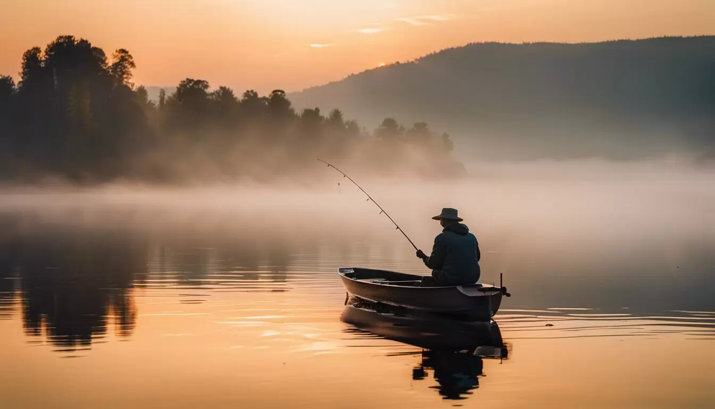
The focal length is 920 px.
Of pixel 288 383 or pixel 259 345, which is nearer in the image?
pixel 288 383

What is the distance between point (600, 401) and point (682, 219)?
2644 inches

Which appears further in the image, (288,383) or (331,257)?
(331,257)

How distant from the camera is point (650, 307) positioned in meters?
24.0

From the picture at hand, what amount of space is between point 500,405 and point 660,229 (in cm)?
5109

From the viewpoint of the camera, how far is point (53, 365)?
15.8 m

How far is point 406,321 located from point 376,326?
87 cm

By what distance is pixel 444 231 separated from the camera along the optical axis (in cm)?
2064

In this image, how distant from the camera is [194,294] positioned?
2567cm

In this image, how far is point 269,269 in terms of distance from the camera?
33375 mm

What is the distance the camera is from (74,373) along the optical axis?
49.6 ft

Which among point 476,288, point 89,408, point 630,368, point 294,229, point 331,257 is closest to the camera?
point 89,408

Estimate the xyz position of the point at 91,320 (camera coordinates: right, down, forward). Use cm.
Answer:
(-605, 263, 2095)

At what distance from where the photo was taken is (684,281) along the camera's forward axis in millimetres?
30234

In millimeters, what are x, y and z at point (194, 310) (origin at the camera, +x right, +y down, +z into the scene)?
(-3948, 2578, 22391)

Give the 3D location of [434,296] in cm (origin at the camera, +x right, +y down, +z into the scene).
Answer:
(170, 203, 2039)

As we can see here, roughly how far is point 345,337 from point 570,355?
452cm

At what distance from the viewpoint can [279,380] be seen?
1480 centimetres

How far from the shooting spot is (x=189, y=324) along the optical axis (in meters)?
20.3

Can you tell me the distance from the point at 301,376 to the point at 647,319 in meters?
10.3

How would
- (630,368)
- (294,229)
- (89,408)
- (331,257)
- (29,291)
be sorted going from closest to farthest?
(89,408), (630,368), (29,291), (331,257), (294,229)

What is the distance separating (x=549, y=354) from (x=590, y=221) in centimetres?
5550

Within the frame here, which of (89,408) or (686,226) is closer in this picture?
(89,408)
